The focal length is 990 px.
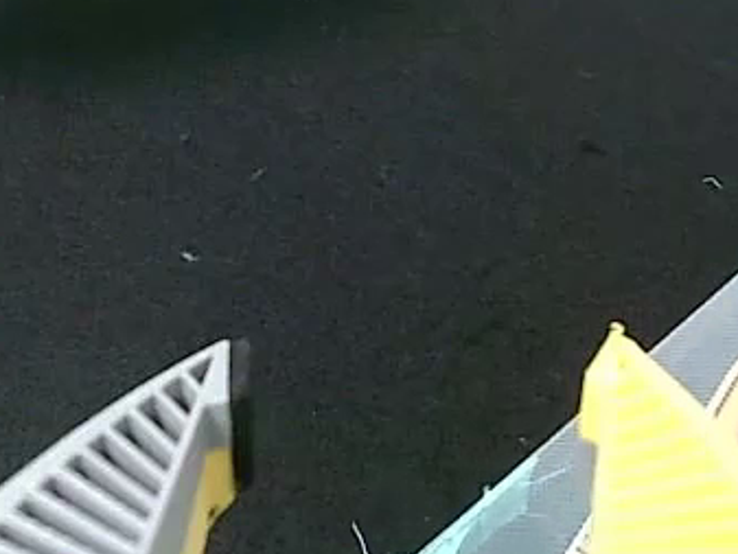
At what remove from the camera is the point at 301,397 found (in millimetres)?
332

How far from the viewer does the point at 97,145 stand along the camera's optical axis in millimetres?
398

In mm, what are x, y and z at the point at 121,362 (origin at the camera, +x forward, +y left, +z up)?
(335, 84, -29)

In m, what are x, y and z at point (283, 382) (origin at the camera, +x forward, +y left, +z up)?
(0.335, 0.029, -0.035)

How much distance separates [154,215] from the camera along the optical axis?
1.236 ft

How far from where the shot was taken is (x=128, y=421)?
0.114 m

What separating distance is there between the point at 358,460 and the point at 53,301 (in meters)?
0.122

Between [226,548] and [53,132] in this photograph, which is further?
[53,132]

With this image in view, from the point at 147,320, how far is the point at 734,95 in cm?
27.2

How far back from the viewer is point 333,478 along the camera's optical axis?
315 millimetres

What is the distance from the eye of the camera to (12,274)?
1.163 ft

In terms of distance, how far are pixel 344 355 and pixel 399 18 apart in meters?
0.191

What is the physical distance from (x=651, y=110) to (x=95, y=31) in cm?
25.0

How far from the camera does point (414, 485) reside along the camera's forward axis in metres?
0.316

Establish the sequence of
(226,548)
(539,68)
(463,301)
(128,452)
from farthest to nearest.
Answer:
(539,68) > (463,301) > (226,548) > (128,452)

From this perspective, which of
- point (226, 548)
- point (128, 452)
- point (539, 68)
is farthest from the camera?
point (539, 68)

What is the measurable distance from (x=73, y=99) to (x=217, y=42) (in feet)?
0.235

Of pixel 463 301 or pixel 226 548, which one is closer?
pixel 226 548

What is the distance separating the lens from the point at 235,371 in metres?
0.125

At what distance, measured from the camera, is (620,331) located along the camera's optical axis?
0.354 m

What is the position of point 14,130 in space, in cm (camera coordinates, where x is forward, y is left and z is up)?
(40.0, 14.7, 6.0)

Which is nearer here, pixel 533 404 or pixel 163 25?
pixel 533 404
